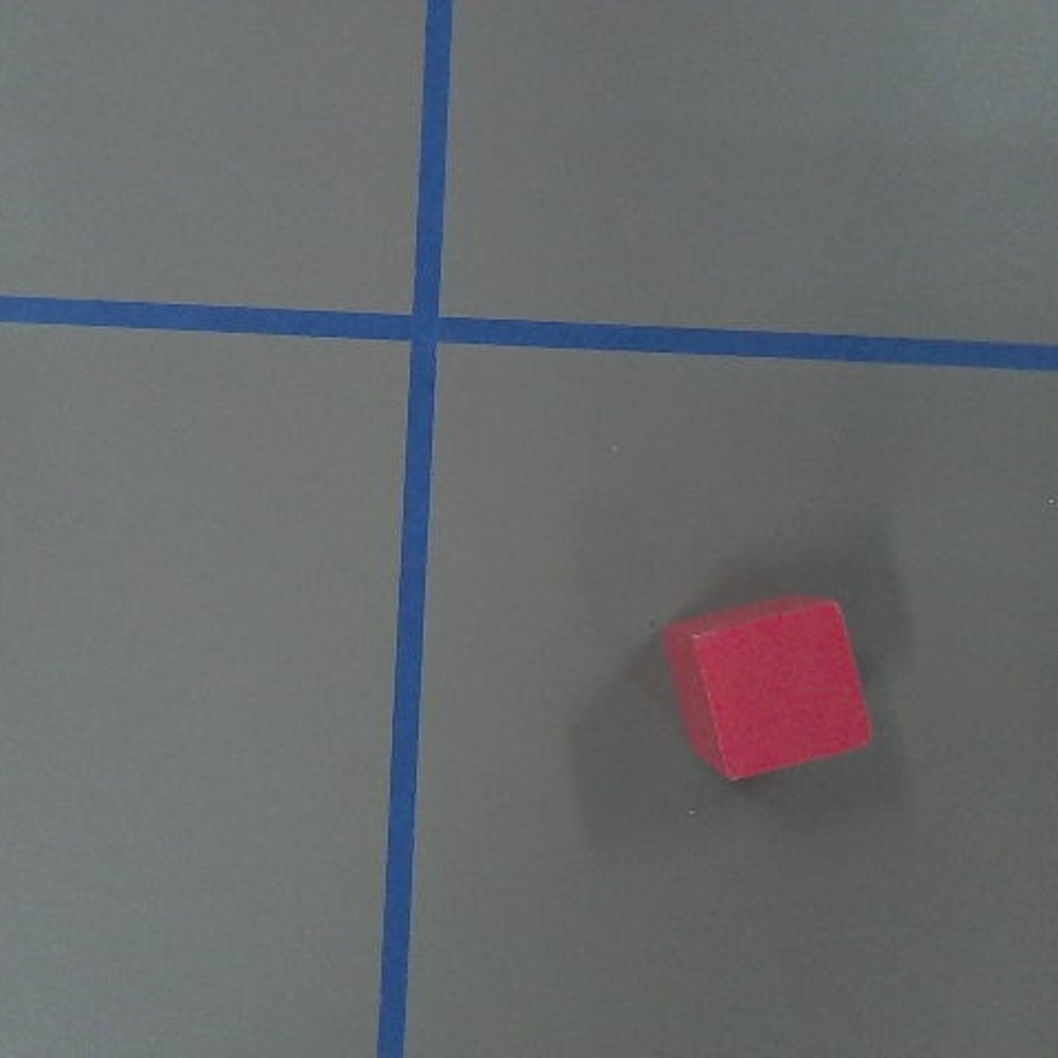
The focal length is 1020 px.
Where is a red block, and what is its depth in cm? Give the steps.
Location: (763, 671)
Endpoints: (682, 706), (854, 665)
Span in the image = √((854 − 682)² + (706 − 665)²) = 177 px
Real span ≈ 6.0 cm
Distance from the camera = focal length × real span / span in the image = 1020 × 6.0 / 177 = 34.6 cm
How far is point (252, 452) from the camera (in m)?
0.392
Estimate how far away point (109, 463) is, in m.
0.392
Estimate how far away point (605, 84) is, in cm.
39.5
